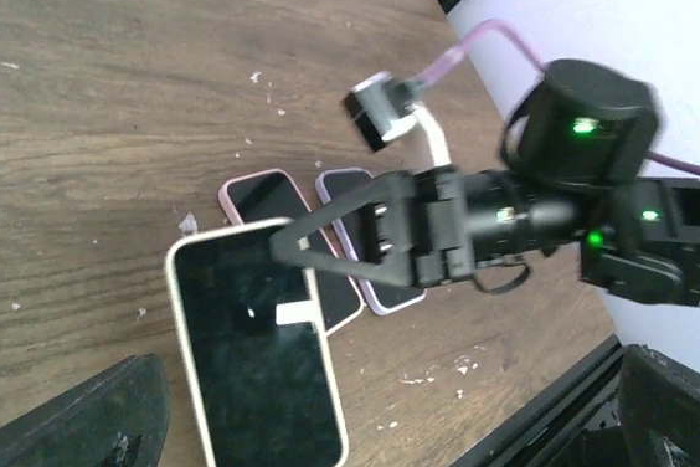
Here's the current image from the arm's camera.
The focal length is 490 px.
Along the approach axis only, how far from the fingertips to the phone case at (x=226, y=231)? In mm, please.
Close to 168 mm.

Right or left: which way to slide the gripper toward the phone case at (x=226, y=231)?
The answer is left.

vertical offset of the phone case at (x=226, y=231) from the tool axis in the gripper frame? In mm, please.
Shift 56 mm down.

